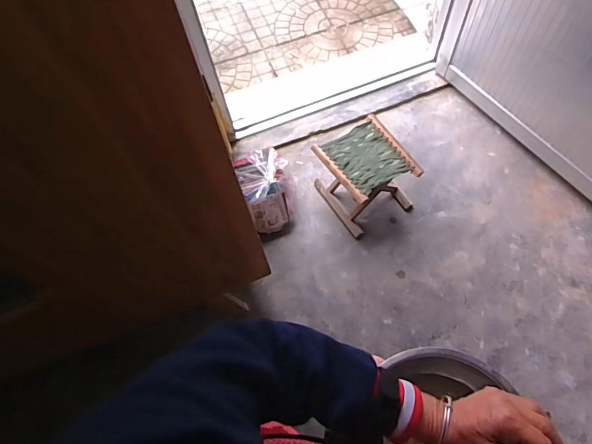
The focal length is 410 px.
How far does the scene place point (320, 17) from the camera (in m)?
2.190

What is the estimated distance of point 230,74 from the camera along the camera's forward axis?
2.091m

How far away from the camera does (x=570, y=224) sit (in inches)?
56.78

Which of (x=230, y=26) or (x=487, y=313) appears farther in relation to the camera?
(x=230, y=26)

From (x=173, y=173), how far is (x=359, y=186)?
72.0cm

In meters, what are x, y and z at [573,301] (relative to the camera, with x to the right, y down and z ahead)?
(0.917, 0.263, 1.317)

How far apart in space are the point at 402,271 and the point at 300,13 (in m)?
1.543

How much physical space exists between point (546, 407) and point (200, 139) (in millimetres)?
1267

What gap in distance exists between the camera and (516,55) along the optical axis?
1373 mm

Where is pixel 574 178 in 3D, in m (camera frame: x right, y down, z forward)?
(0.991, -0.155, 1.417)

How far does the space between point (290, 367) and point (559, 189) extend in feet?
4.883

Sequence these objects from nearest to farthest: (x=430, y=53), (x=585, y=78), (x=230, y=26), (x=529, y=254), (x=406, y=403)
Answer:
1. (x=406, y=403)
2. (x=585, y=78)
3. (x=529, y=254)
4. (x=430, y=53)
5. (x=230, y=26)

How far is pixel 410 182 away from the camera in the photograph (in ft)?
5.164

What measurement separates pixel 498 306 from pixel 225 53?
1.739 metres

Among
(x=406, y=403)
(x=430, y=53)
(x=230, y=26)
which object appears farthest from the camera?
(x=230, y=26)

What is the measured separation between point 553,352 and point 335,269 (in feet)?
2.447

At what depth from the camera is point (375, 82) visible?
1.792m

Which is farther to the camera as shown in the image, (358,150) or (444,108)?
(444,108)

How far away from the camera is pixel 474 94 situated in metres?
1.623

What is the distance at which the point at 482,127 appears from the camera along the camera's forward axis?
1.625 meters

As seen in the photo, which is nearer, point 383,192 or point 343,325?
point 343,325

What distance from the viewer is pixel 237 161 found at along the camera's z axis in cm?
148.3

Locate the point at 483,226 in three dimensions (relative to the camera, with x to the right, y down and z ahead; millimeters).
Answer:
(680, 17, 1464)
